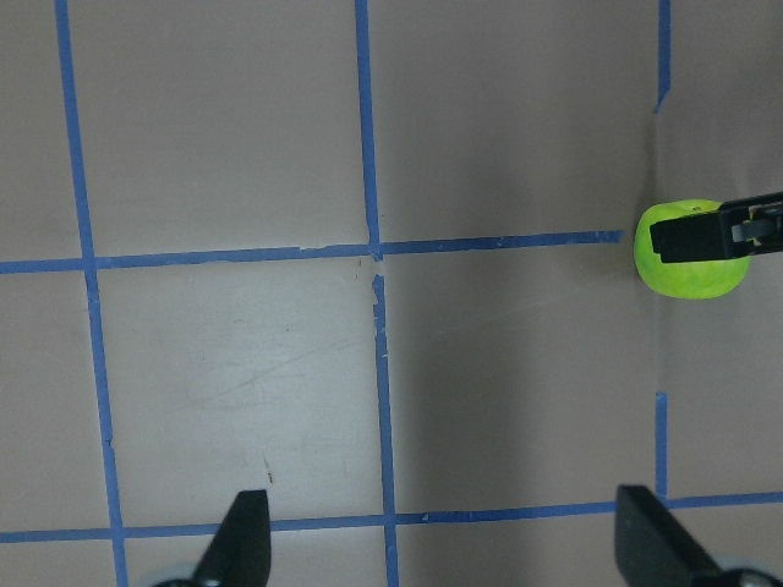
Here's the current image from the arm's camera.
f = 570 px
shift to point the jaws at the green apple located at 700,280 = right by 205 mm / up by 40 mm
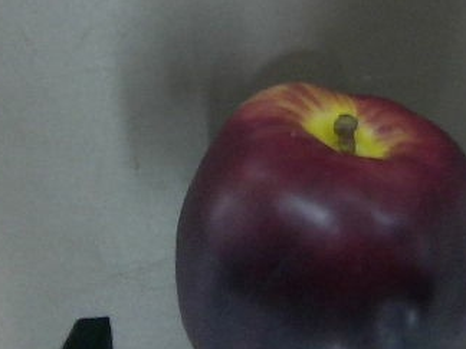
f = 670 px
shift to point the jaws at the dark maroon apple located at 331,237 = right by 3 mm / up by 28 mm
